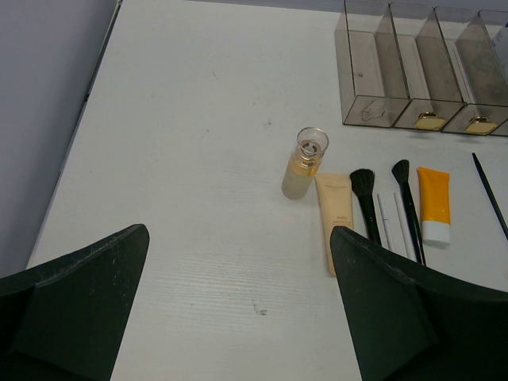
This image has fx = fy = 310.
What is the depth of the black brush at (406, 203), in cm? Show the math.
Physical span: about 13.0 cm
Endpoints: (399, 161), (415, 253)
Span in pixels = sqrt((415 - 399)^2 + (253 - 161)^2) = 93 px
Distance = focal length * physical span / span in pixels = 310 * 13.0 / 93 = 43.3 cm
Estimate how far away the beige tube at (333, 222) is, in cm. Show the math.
Physical span: about 3.8 cm
Endpoints: (323, 224), (352, 219)
Span in pixels = sqrt((352 - 323)^2 + (224 - 219)^2) = 29 px
Distance = focal length * physical span / span in pixels = 310 * 3.8 / 29 = 40.6 cm
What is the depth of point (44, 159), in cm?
43.7
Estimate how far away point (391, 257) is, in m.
0.100
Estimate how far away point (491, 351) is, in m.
0.055
